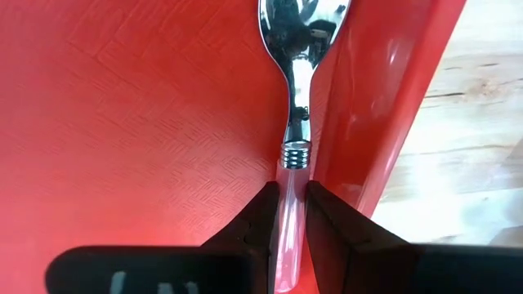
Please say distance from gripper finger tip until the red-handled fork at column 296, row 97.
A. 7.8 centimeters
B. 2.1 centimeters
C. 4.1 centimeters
C
